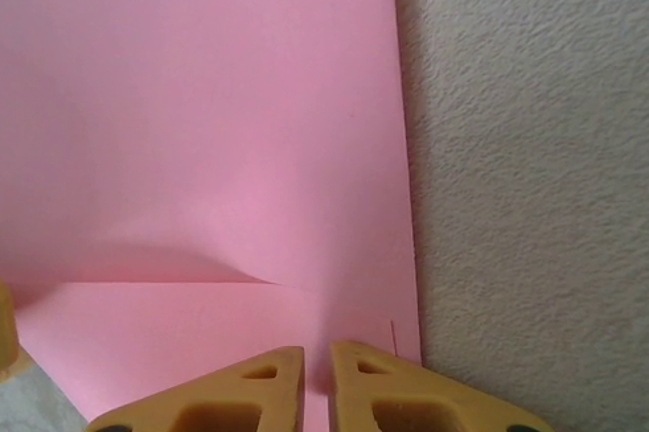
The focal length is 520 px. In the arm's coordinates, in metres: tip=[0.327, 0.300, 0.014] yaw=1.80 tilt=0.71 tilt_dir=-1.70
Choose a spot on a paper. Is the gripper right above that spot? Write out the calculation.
Paper: at (194, 128)
Where the gripper would land: (320, 366)
Offset right in the picture: about -0.028 m
Offset up in the picture: about 0.042 m
Picture right, in the arm's axes = (cos(yaw), sin(yaw)) = (cos(1.80), sin(1.80)) = (-0.227, 0.974)
Picture up, in the arm's axes = (-sin(yaw), cos(yaw)) = (-0.974, -0.227)
Move = offset right * picture right + offset up * picture up = -0.028 * (-0.227, 0.974) + 0.042 * (-0.974, -0.227) = (-0.035, -0.037) m
New position = tip + move = (0.327, 0.300) + (-0.035, -0.037) = (0.292, 0.263) m
Distance to move = sqrt((-0.035)^2 + (-0.037)^2) = 0.051 m
Lined up (within 0.02 m)? 0.051 >= 0.02, so no
